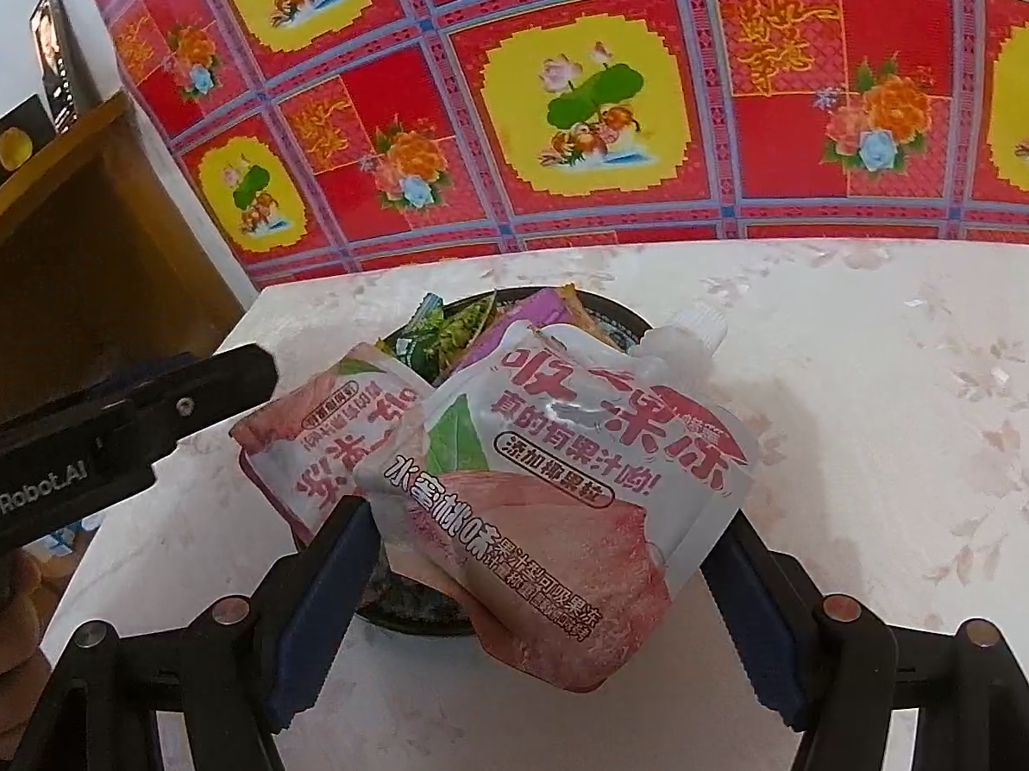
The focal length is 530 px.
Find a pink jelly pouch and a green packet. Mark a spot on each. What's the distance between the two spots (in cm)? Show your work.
Pink jelly pouch: pixel (546, 482), depth ≈ 10.2 cm
Green packet: pixel (431, 341), depth ≈ 23.0 cm
Offset across the image ≈ 5.9 cm
Depth offset = 23.0 - 10.2 = 12.8 cm
Distance = √(offset across the image² + depth offset²) = √(5.9² + 12.8²) = 14.1 cm
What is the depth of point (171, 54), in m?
0.29
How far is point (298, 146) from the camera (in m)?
0.34
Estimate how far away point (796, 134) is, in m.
0.25
